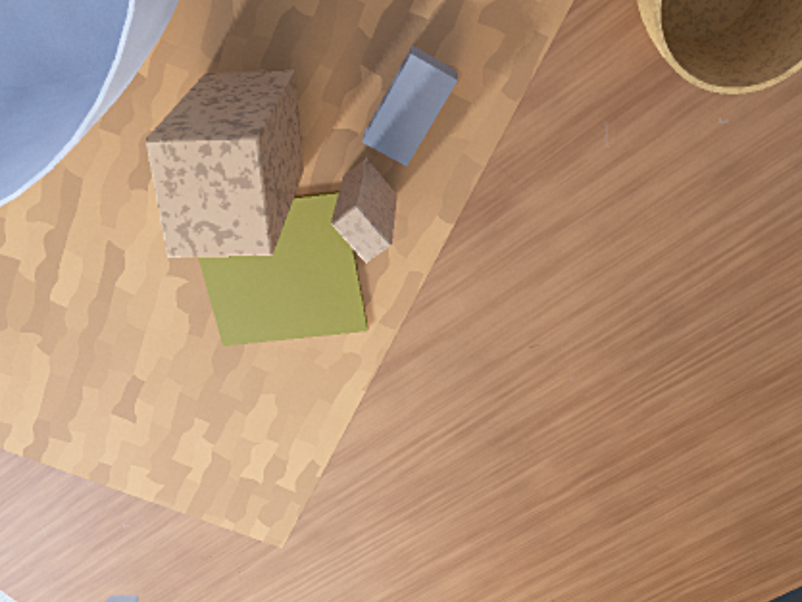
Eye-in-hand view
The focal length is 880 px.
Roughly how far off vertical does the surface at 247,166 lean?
90°
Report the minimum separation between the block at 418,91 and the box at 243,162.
28 mm
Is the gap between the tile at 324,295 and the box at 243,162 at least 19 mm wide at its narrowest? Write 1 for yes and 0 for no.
0
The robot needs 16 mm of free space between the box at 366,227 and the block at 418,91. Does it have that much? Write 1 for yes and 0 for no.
0
